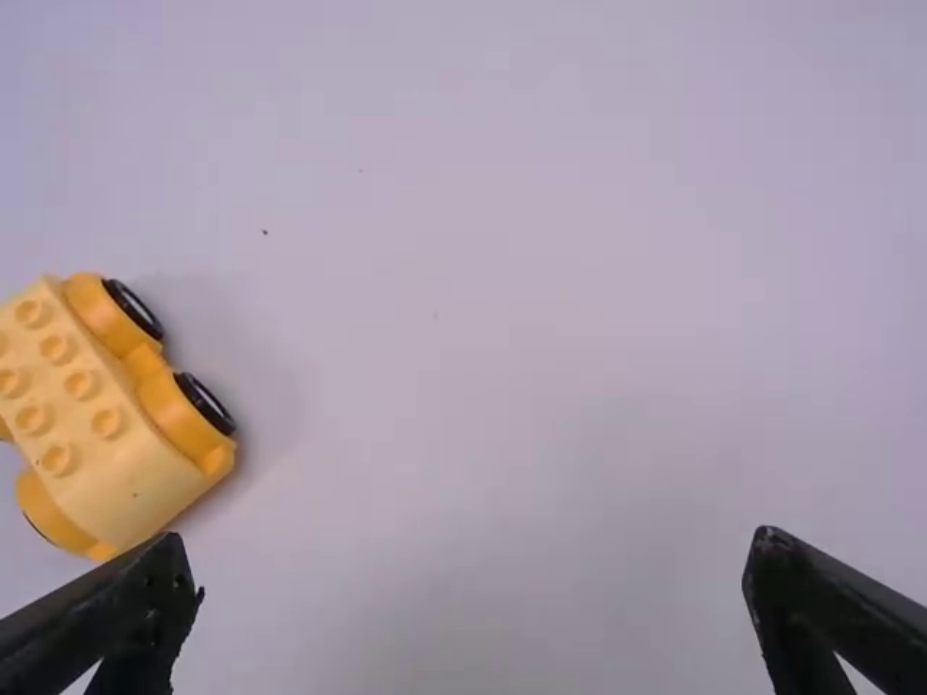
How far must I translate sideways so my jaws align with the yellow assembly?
left 10.2 centimetres
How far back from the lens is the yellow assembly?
16.6 centimetres
